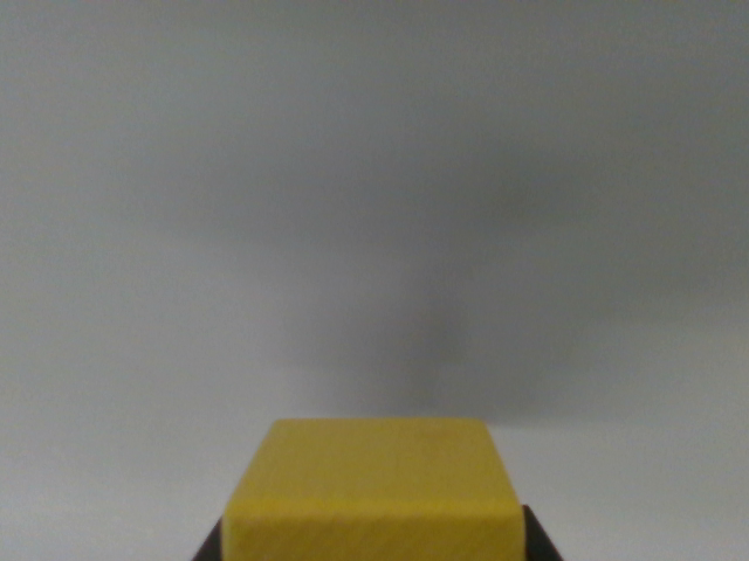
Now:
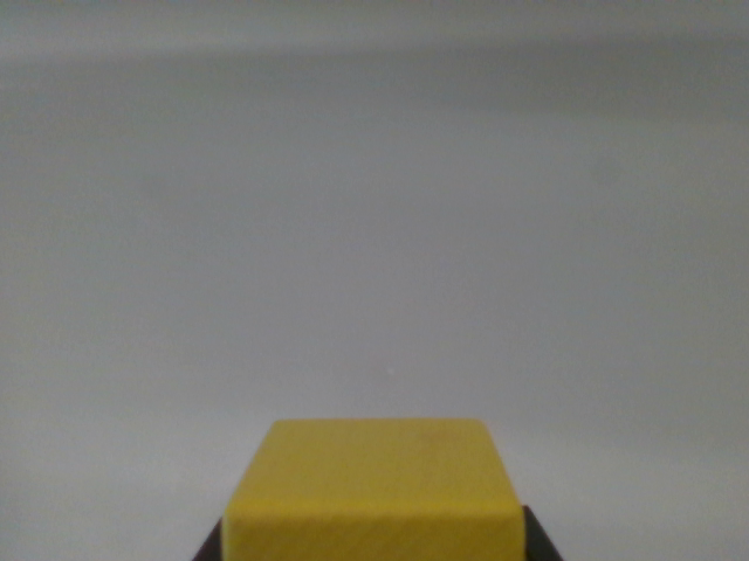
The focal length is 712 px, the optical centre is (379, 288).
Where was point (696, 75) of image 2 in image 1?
out of view
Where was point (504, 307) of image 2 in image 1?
[615, 379]
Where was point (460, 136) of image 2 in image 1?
[531, 31]
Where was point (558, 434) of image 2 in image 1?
out of view
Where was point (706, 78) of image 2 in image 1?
out of view
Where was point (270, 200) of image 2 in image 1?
[146, 164]
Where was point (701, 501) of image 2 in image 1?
out of view
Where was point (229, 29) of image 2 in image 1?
out of view
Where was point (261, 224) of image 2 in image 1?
[129, 213]
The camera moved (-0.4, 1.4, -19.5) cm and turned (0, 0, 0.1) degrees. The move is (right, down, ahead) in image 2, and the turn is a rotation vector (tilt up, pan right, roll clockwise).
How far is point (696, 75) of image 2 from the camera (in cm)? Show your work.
Same point in image 1: out of view, so can't triangulate
Depth ≈ 37.4 cm
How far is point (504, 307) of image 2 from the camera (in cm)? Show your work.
Same point in image 1: (615, 379)
Lens distortion: small
With the camera's turn undone = (615, 379) rotated by (0, 0, -0.1) degrees = (615, 379)
Parallax in x = 615 - 504 = 111 px
Pixels from centre = 615 - 379 = 236 px
Depth = (focal length * move right - pixels from centre * move ahead) / parallax = (712 * (-0.4) - 236 * (-19.5)) / 111 = (-284.8 - (-4602)) / 111 = 4317.2 / 111 = 38.9 cm
